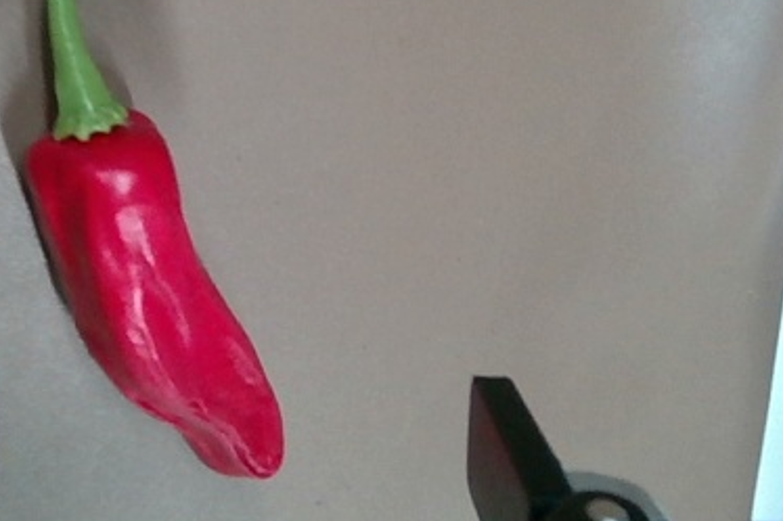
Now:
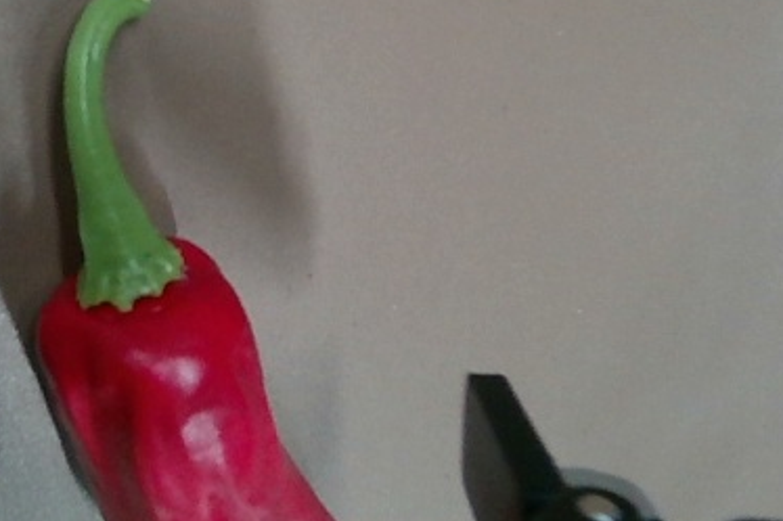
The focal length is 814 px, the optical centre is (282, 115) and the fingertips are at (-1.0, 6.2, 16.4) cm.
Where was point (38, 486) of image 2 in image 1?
[28, 294]
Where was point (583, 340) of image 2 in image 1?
[485, 246]
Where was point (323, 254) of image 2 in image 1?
[249, 144]
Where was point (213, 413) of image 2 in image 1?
[140, 209]
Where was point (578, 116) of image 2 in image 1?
[469, 55]
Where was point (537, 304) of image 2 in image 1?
[439, 208]
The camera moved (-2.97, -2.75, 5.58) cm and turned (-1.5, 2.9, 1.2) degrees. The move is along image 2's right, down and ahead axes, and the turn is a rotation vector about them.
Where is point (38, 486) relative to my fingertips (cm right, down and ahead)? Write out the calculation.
Same point in image 1: (28, 294)
Lens distortion: small
Without the rotation = (28, 294) rotated by (1.5, -2.9, -1.2) degrees = (-13, 280)
Parallax in y = 280 - 486 = -206 px
Pixels from centre = 280 - 115 = 165 px
Depth = (focal length * move down - pixels from centre * move ahead) / parallax = (814 * (-2.75) - 165 * 5.58) / (-206) = (-2238.5 - 920.7) / (-206) = -3159.2 / (-206) = 15.3 cm
Right of the camera = (x - centre x) * depth / focal length = (38 - 282) * 15.3 / 814 = -4.6 cm
Down from the camera = (y - centre y) * depth / focal length = (486 - 115) * 15.3 / 814 = 7.0 cm
From the fingertips = (right, down, depth) - fingertips = (-4.6, 7.0, 15.3) - (-1.0, 6.2, 16.4) = (-3.6, 0.8, -1.1) cm
Between the fingers? maybe
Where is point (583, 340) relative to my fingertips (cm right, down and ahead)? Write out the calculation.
Same point in image 1: (485, 246)
Lens distortion: small
Without the rotation = (485, 246) rotated by (1.5, -2.9, -1.2) degrees = (443, 219)
Parallax in x = 443 - 583 = -140 px
Pixels from centre = 443 - 282 = 161 px
Depth = (focal length * move right - pixels from centre * move ahead) / parallax = (814 * (-2.97) - 161 * 5.58) / (-140) = (-2417.58 - 898.38) / (-140) = -3315.96 / (-140) = 23.7 cm
Right of the camera = (x - centre x) * depth / focal length = (583 - 282) * 23.7 / 814 = 8.8 cm
Down from the camera = (y - centre y) * depth / focal length = (340 - 115) * 23.7 / 814 = 6.6 cm
From the fingertips = (right, down, depth) - fingertips = (8.8, 6.6, 23.7) - (-1.0, 6.2, 16.4) = (9.8, 0.4, 7.3) cm
Between the fingers? no
